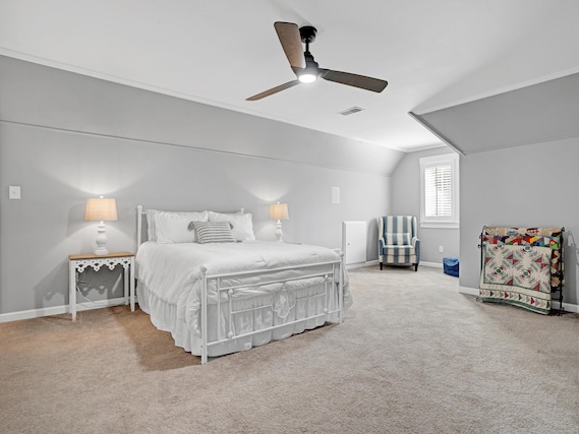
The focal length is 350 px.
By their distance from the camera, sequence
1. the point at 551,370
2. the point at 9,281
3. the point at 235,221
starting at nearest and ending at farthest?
the point at 551,370
the point at 9,281
the point at 235,221

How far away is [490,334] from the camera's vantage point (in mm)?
3220

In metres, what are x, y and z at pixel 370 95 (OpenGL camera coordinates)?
(0.98, 1.47, -4.20)

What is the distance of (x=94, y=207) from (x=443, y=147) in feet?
20.2

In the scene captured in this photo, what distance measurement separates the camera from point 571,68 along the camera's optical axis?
325 cm

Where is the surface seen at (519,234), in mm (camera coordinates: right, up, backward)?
(2846, -214, -4266)

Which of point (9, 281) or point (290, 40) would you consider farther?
point (9, 281)

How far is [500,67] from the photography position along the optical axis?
10.8 feet

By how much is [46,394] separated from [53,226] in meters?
2.24

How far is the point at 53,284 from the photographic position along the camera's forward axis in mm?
3839

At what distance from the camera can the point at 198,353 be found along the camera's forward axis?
266 centimetres

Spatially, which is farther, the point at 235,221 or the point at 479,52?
the point at 235,221

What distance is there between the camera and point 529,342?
3028 mm

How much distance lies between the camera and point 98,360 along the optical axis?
2.66 metres

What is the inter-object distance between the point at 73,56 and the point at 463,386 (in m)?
4.18

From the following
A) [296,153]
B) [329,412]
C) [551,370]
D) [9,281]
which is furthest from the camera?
[296,153]

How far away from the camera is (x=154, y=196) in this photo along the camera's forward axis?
4.49 m

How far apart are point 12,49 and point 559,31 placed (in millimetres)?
4575

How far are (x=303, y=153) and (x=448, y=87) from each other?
104 inches

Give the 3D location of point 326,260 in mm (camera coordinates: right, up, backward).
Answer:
(357, -425, -3386)

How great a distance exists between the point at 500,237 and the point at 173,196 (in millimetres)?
4267

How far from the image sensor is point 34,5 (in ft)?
8.22

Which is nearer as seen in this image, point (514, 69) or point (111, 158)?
point (514, 69)
